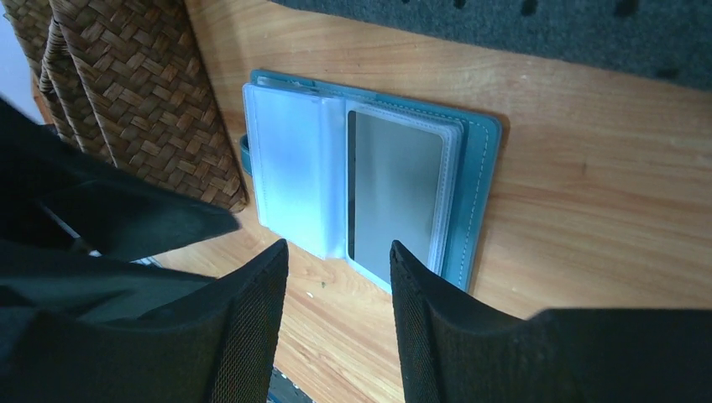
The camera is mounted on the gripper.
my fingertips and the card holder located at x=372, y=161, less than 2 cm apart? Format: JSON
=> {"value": false}
